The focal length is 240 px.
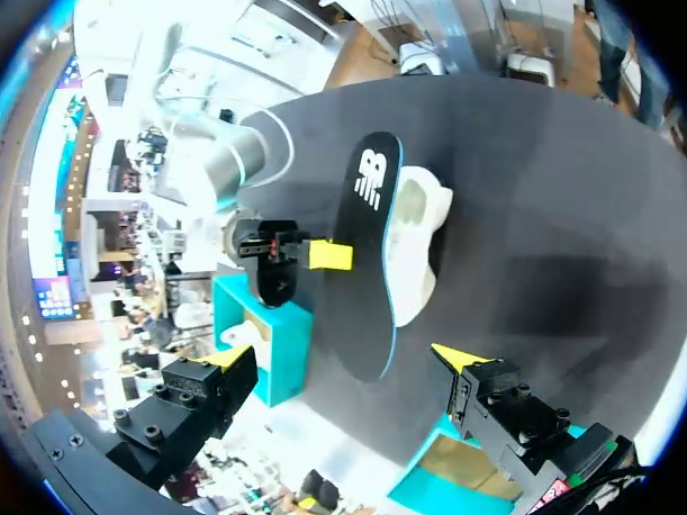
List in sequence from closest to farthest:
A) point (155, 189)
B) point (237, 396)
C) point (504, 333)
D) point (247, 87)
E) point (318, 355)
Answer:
point (237, 396) < point (504, 333) < point (318, 355) < point (247, 87) < point (155, 189)

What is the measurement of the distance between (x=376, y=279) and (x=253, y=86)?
3.095 metres

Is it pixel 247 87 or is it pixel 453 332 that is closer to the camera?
pixel 453 332

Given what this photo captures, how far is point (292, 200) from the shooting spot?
667mm

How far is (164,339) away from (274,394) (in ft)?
7.899

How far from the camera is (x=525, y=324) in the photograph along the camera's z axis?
318 millimetres

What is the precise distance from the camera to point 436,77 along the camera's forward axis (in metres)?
0.388

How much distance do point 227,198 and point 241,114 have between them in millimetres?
2837

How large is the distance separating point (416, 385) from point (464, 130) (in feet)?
1.758

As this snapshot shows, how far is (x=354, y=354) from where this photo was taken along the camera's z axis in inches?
9.53

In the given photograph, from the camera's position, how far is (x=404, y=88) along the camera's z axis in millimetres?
439

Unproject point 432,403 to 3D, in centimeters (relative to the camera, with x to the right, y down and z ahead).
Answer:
(19.5, 31.8, 42.4)

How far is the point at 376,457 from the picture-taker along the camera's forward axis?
50.8cm

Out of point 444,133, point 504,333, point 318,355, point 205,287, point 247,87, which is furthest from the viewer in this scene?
point 205,287

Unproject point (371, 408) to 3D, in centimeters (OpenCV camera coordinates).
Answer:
(7.3, 38.8, 52.0)

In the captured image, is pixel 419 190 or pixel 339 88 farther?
pixel 339 88

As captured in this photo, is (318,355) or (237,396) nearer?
(237,396)

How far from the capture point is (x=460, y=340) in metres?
0.397

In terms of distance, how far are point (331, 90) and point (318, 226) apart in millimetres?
410

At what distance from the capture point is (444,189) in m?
0.386

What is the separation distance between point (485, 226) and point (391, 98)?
14.16 inches

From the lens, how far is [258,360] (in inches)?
26.87

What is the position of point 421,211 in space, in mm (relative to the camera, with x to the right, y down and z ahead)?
(140, -82, 409)
